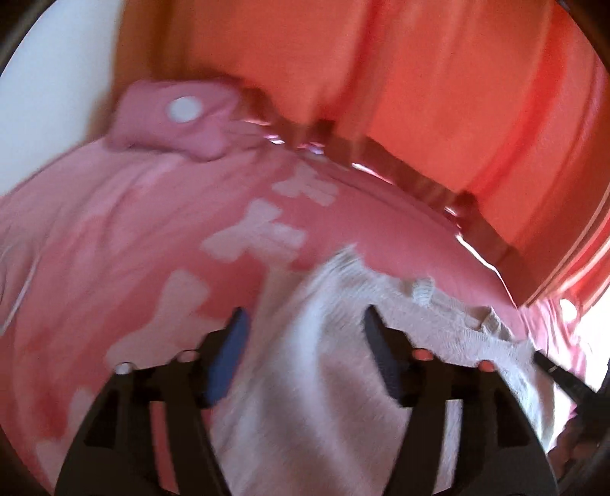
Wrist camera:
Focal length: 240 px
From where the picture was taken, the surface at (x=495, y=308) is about 0.291 m away.
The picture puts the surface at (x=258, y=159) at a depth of 0.328 m.
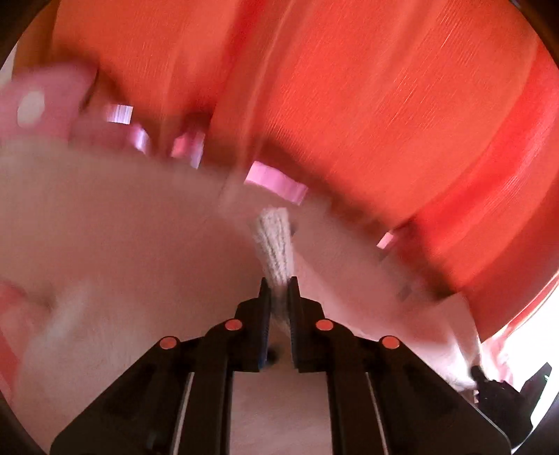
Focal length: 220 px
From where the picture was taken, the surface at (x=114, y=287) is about 0.127 m away.
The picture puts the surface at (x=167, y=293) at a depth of 0.149 m.
